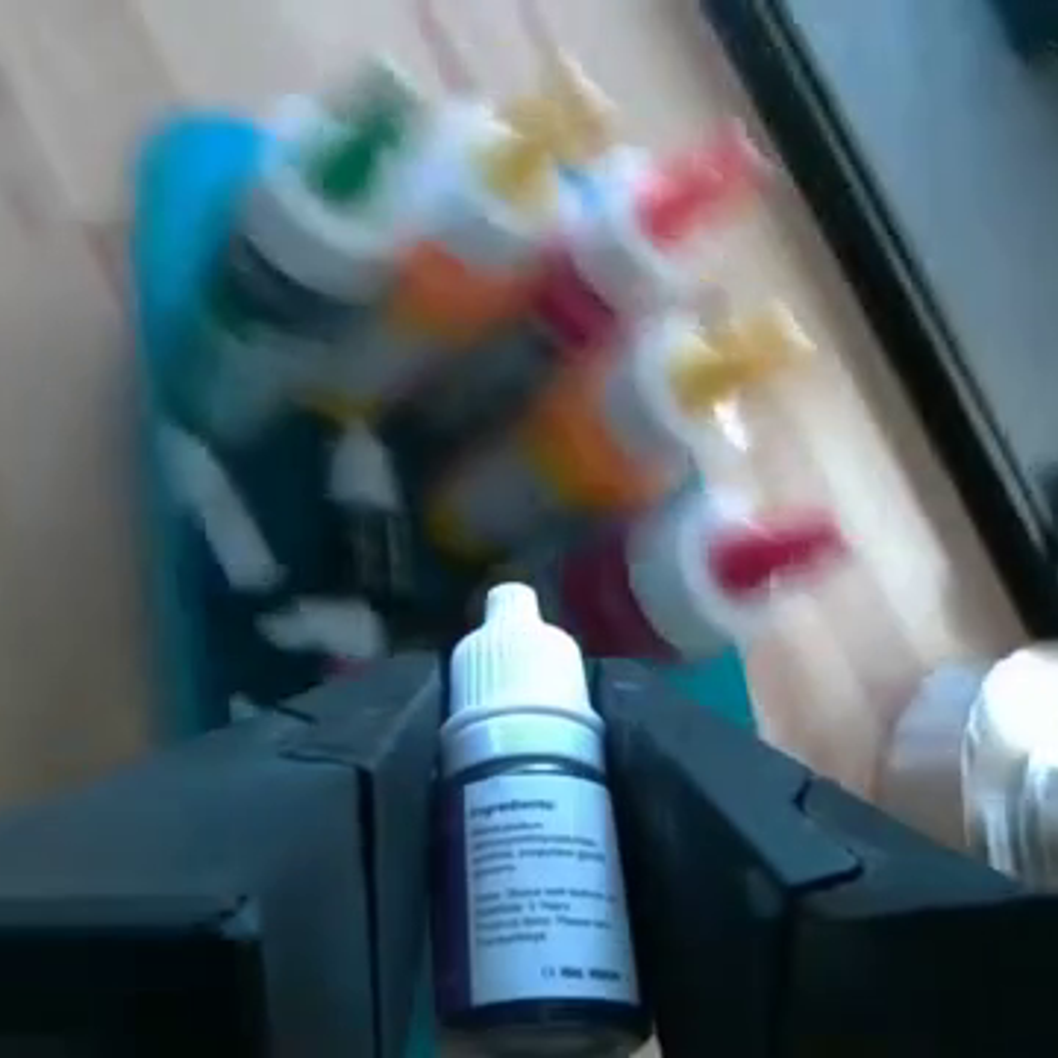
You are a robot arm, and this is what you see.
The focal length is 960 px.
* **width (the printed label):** 0.014 metres
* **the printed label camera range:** 0.083 metres
